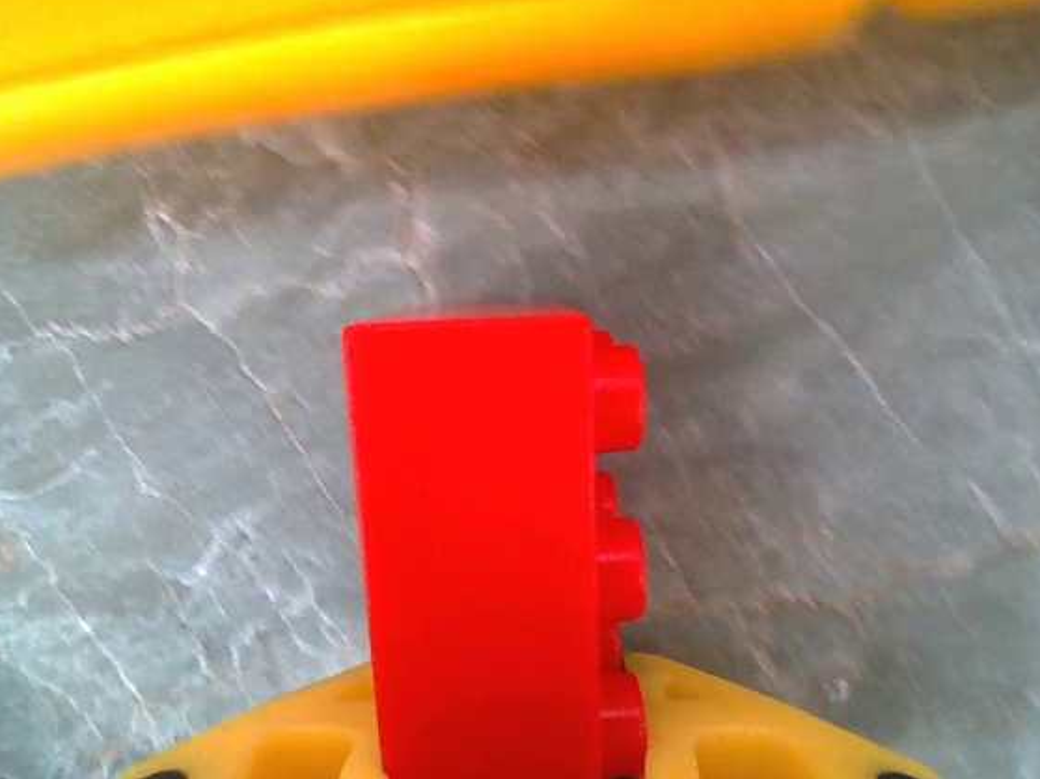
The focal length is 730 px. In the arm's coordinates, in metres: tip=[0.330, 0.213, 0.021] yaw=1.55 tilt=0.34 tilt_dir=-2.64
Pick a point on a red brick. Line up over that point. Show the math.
Red brick: at (474, 535)
Spot straight below the gripper: (530, 691)
Gap right in the picture ≈ 0.000 m
Gap up in the picture ≈ 0.030 m
Picture right, in the arm's axes = (cos(yaw), sin(yaw)) = (cos(1.55), sin(1.55)) = (0.021, 1.000)
Picture up, in the arm's axes = (-sin(yaw), cos(yaw)) = (-1.000, 0.021)
Move = gap right × picture right + gap up × picture up = 0.000 × (0.021, 1.000) + 0.030 × (-1.000, 0.021) = (-0.030, 0.001) m
New position = tip + move = (0.330, 0.213) + (-0.030, 0.001) = (0.300, 0.214) m
Distance to move = √((-0.030)² + 0.001²) = 0.030 m
Lined up before moving (within 0.02 m)? 0.030 ≥ 0.02, so no
